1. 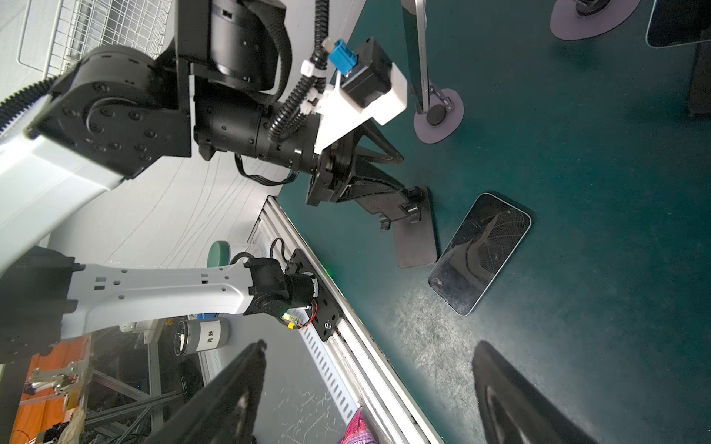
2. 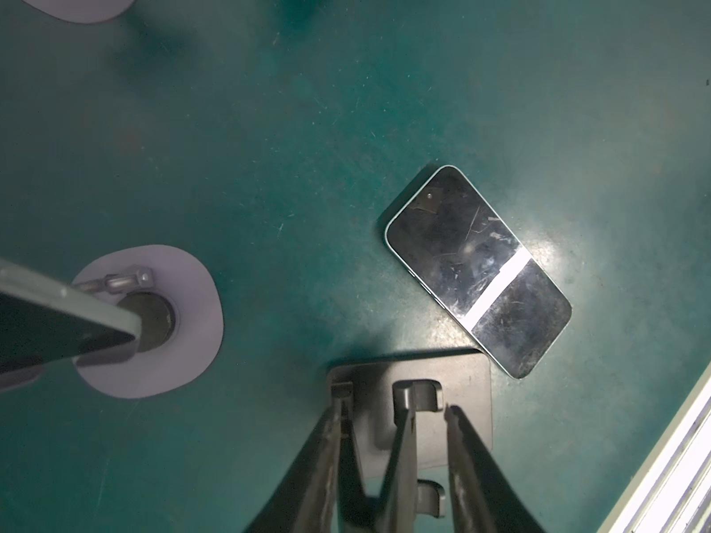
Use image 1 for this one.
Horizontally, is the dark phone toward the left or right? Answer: right
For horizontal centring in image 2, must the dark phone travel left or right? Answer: left
